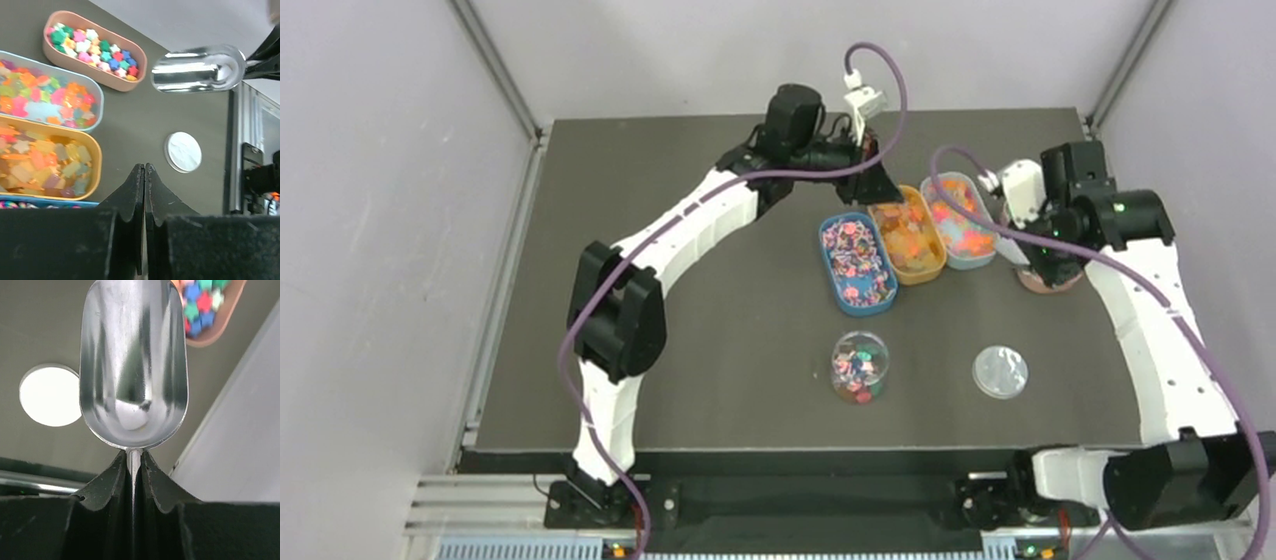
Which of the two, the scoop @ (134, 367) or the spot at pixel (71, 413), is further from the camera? The spot at pixel (71, 413).
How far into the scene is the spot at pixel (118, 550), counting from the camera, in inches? 2.4 in.
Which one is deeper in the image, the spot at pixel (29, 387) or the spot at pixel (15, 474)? The spot at pixel (15, 474).
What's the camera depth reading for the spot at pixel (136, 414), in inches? 4.5 in.
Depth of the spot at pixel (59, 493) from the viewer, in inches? 15.6 in.
